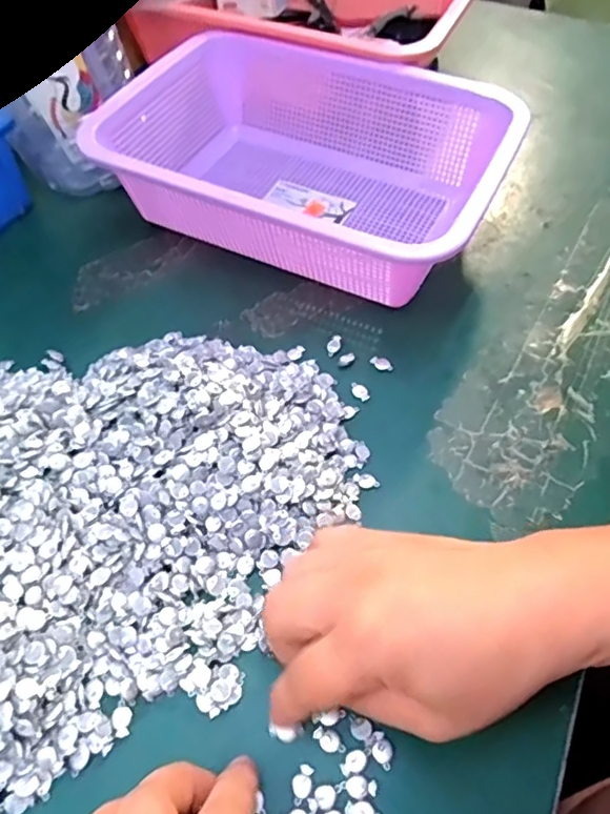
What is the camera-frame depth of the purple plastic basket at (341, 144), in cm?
42.5
